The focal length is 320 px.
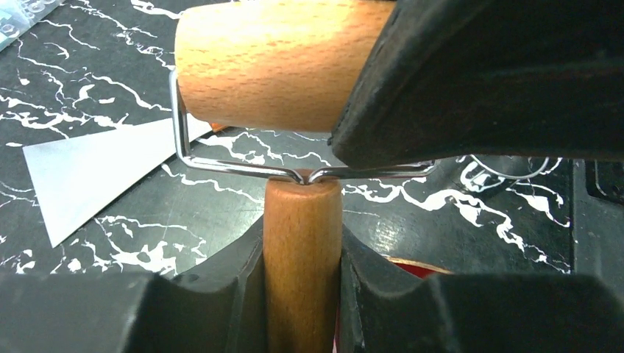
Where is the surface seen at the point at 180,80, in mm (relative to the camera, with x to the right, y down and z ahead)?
(-26, -21, 66)

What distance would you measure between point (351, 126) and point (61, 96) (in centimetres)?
28.2

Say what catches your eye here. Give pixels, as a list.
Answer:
- wire yoke (221, 163)

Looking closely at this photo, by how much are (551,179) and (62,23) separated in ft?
1.47

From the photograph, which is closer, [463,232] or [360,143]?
[360,143]

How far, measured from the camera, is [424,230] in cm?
23.2

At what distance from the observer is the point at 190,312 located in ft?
0.15

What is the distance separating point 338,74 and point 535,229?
25.3cm

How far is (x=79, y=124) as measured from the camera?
0.24m

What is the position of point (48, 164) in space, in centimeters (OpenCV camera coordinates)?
(-18.3, -1.1, 22.3)

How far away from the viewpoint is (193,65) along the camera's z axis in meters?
0.06

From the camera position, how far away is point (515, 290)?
3.3 cm

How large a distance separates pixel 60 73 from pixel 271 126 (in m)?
0.28

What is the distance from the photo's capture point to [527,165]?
265 mm

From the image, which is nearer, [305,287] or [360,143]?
[360,143]

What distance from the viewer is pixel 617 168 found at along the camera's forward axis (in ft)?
0.89

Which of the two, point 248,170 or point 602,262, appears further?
point 602,262

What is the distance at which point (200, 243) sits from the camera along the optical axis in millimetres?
212
